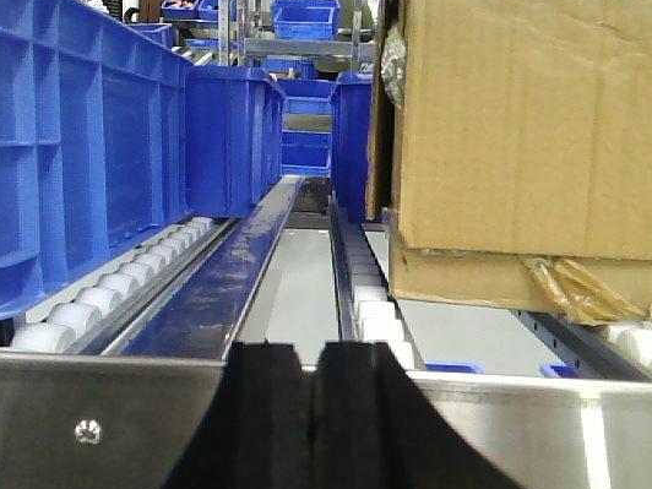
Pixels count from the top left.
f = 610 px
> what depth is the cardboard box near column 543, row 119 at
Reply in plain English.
Seen from the camera, the cardboard box near column 543, row 119 lies at a depth of 0.342 metres.
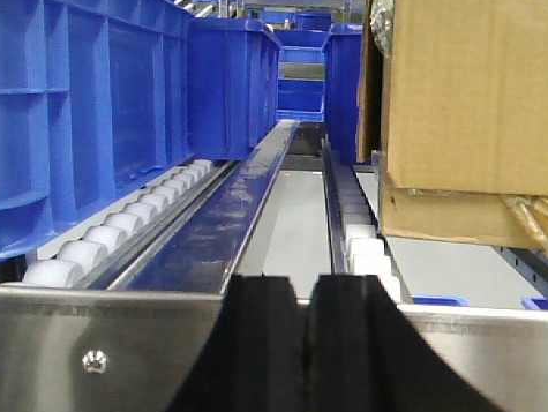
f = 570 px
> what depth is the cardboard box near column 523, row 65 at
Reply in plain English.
Seen from the camera, the cardboard box near column 523, row 65 lies at a depth of 0.329 metres.
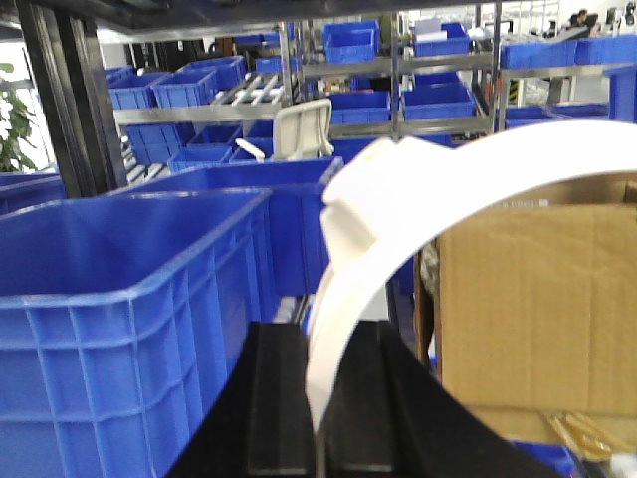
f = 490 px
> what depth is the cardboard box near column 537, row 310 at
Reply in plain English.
Seen from the camera, the cardboard box near column 537, row 310 lies at a depth of 0.373 metres.
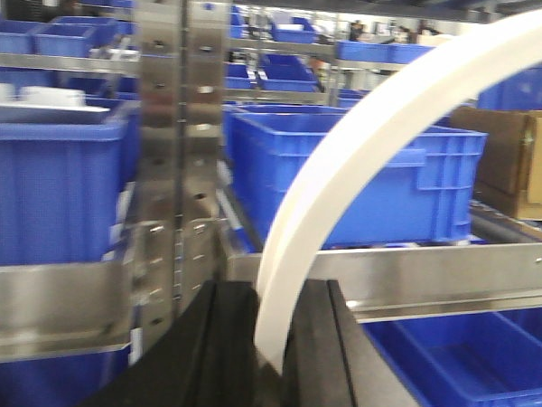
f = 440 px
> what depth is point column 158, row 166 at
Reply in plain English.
Seen from the camera, point column 158, row 166 lies at a depth of 0.571 metres.
